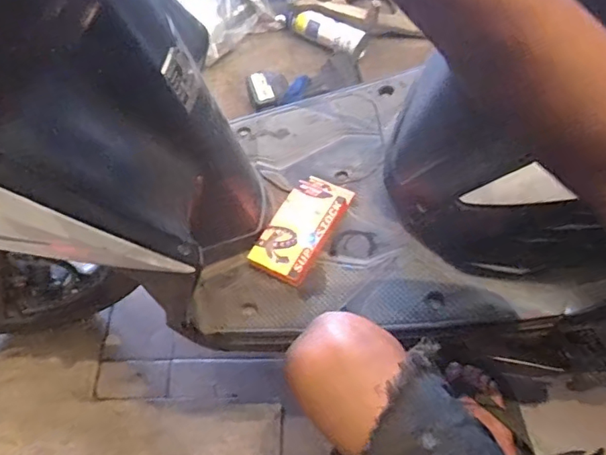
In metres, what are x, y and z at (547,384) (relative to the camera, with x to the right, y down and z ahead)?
(0.432, 0.276, 0.928)

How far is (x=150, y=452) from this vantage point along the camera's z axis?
0.882 m

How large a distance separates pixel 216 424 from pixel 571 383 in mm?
620

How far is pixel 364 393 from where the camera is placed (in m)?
0.492

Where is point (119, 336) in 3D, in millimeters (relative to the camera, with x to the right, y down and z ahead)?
(-350, 207, 1006)

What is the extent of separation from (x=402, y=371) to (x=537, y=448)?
508 millimetres

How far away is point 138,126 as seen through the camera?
47.7 cm

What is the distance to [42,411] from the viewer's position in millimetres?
941

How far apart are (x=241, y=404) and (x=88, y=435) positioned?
26.0 centimetres

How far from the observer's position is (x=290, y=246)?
0.689m

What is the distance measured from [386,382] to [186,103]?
32.9cm

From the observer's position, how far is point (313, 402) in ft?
1.660

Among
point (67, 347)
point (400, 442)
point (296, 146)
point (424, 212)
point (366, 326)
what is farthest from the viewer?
point (67, 347)

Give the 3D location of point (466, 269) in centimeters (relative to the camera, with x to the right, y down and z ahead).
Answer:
(19.5, 4.9, 62.7)

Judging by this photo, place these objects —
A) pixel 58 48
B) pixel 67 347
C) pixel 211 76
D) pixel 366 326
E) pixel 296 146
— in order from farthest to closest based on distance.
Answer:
pixel 211 76 > pixel 67 347 > pixel 296 146 > pixel 366 326 > pixel 58 48

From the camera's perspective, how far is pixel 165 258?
476 millimetres

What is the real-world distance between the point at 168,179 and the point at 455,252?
1.127ft

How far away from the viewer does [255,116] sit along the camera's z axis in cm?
86.4

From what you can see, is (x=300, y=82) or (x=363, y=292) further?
(x=300, y=82)

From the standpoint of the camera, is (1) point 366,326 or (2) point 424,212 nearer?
(1) point 366,326

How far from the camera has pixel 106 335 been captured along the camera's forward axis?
100.4cm

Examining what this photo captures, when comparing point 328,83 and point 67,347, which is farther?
point 328,83

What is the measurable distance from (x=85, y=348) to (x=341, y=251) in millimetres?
588
